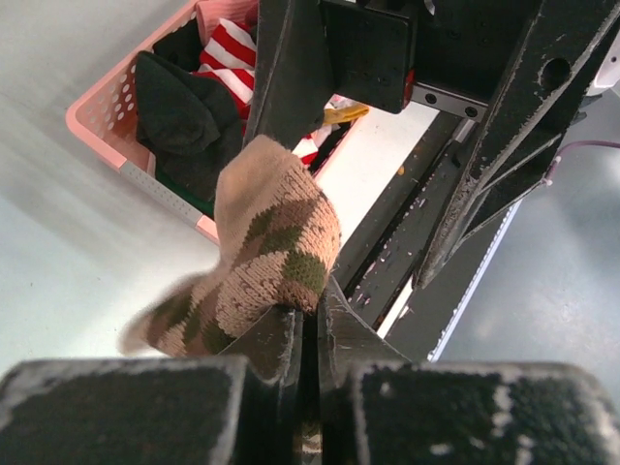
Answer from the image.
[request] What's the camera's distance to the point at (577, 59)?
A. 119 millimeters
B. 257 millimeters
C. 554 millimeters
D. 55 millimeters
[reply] A. 119 millimeters
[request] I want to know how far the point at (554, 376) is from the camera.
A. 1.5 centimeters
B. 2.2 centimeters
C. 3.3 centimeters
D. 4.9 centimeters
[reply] C. 3.3 centimeters
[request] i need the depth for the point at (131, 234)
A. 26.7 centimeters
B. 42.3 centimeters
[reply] B. 42.3 centimeters
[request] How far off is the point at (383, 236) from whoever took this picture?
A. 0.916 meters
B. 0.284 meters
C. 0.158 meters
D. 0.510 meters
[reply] D. 0.510 meters
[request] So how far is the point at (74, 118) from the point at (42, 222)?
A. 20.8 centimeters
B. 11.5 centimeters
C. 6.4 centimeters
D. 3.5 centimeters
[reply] B. 11.5 centimeters
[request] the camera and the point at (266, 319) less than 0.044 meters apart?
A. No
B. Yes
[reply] A. No
